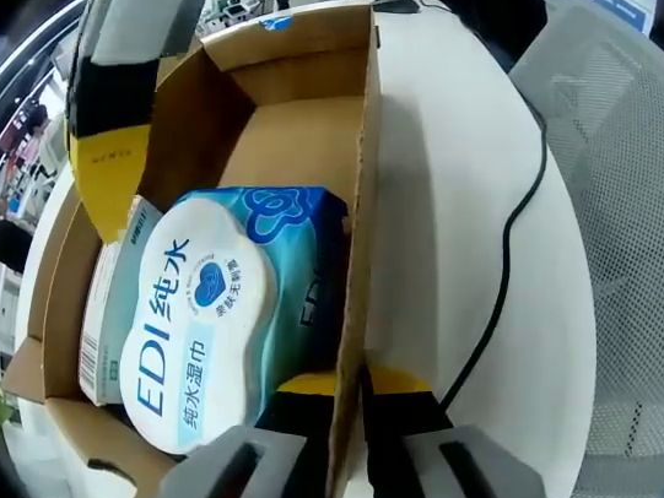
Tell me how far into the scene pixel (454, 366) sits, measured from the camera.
109 mm
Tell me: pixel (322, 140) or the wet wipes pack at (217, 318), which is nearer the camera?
The wet wipes pack at (217, 318)
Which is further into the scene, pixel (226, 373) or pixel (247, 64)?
Pixel (247, 64)
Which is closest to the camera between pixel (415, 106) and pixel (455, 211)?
Pixel (455, 211)
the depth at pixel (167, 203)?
155 mm
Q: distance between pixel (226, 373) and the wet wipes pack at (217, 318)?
18 mm
